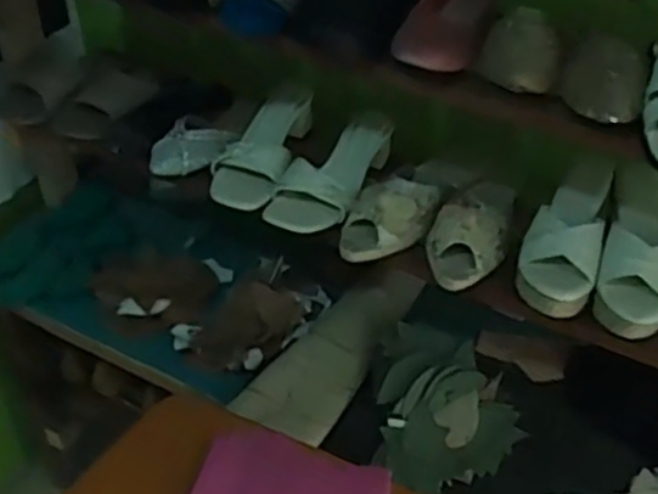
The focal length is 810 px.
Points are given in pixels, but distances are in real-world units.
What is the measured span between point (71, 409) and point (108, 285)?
0.46 m

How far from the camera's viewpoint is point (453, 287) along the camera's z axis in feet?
2.91

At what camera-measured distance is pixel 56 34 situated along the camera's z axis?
1281 millimetres

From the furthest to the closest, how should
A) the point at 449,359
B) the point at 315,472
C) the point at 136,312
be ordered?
the point at 136,312 > the point at 449,359 > the point at 315,472

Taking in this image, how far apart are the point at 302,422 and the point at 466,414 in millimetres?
211

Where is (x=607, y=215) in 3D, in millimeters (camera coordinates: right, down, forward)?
(326, -36, 951)

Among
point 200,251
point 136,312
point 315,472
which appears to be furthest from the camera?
point 200,251

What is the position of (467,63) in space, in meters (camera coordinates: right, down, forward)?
(0.136, -0.180, 0.798)

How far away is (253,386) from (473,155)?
46.0 centimetres

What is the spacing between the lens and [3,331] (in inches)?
55.44

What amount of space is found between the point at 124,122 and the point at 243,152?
217 mm

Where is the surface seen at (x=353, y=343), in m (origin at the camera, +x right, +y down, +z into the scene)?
(0.032, 0.129, 1.081)

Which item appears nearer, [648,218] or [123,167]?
[648,218]

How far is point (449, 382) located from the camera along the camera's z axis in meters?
1.05

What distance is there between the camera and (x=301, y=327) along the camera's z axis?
3.796 feet

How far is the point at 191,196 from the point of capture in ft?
4.43

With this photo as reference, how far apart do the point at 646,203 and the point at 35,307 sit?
2.755ft

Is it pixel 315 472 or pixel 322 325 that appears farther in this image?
pixel 322 325

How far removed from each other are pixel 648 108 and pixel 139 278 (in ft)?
2.66

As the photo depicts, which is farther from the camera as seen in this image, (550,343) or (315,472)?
(550,343)

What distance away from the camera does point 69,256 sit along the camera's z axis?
1219mm

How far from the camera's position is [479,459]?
3.329 feet

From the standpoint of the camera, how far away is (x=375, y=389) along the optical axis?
3.420 feet
